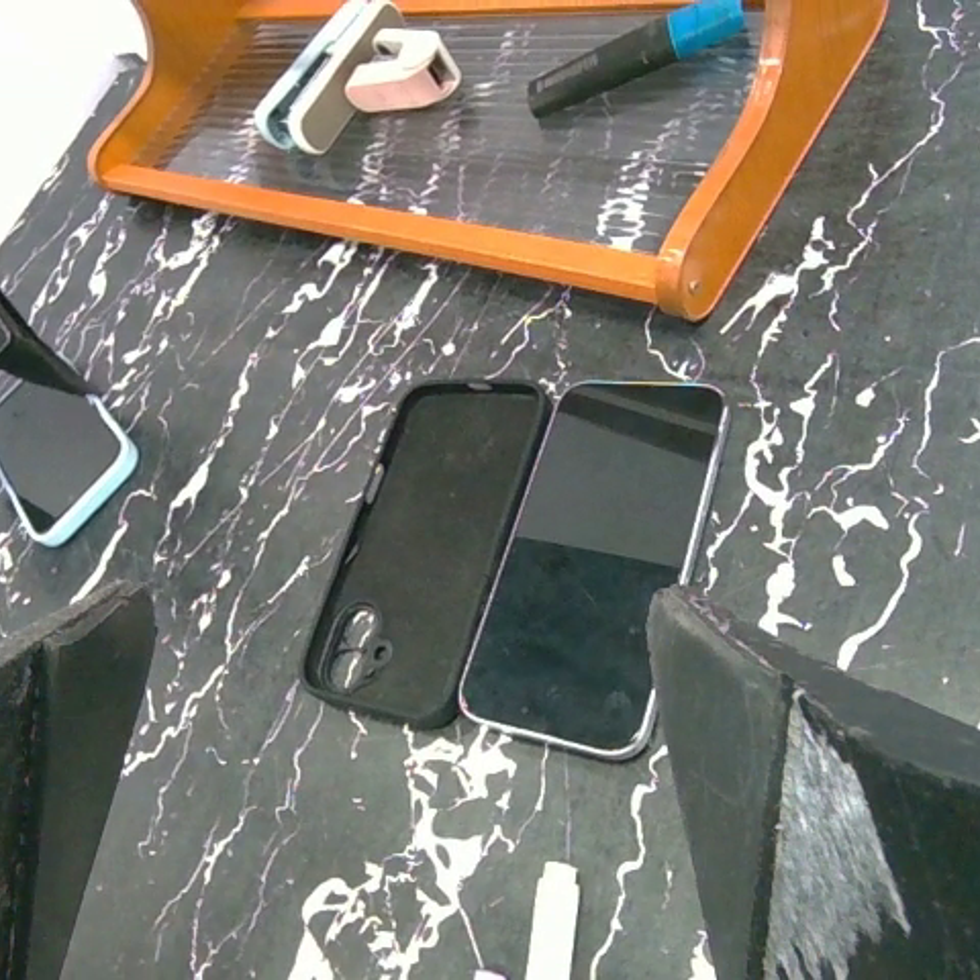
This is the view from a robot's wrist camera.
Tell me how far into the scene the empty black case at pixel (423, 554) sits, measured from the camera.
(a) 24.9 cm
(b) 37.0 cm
(b)
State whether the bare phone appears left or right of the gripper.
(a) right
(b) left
(a)
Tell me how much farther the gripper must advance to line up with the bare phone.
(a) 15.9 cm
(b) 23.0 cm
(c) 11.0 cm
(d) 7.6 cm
(c)
